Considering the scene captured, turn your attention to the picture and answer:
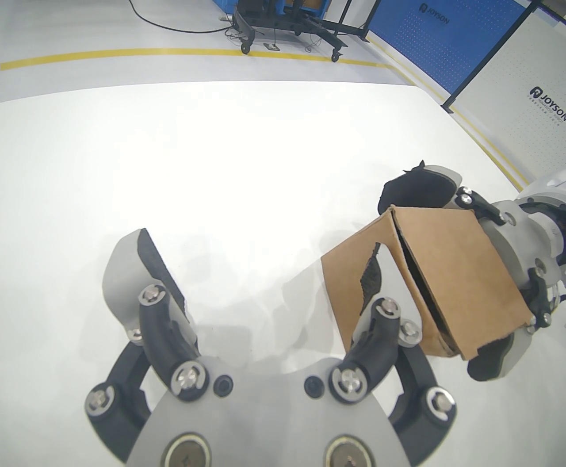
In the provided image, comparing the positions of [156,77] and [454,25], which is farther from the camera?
[454,25]

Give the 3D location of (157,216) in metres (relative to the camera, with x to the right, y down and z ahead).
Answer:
(-0.085, -0.016, 0.157)

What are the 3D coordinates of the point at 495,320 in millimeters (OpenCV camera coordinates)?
(120, 44, 103)

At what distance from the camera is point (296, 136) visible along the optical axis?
0.250 m

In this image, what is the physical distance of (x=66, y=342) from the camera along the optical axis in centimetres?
10.9

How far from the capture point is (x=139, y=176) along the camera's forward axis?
16.8 centimetres

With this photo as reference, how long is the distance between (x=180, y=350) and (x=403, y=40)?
147.40 inches

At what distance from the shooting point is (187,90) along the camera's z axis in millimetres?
234

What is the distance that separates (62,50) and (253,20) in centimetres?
138.4

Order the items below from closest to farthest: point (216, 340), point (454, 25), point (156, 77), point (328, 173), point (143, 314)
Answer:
point (143, 314)
point (216, 340)
point (328, 173)
point (156, 77)
point (454, 25)

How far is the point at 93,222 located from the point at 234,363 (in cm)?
13.5

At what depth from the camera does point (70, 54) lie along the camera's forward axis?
3.660 ft

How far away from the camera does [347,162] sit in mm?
256

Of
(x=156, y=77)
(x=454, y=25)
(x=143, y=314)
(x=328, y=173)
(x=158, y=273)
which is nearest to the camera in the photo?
(x=143, y=314)

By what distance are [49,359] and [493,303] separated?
0.802ft

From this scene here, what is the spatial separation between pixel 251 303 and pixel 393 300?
0.305 feet

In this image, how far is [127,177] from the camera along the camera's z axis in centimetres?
16.4

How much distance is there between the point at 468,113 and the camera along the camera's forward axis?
7.052ft

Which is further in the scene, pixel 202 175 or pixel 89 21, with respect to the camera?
pixel 89 21

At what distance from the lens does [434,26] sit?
6.766 ft

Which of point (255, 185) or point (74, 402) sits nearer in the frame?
point (74, 402)

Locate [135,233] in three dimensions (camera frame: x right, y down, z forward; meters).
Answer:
(-0.065, -0.002, 0.100)

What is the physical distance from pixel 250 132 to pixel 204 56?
5.725 feet
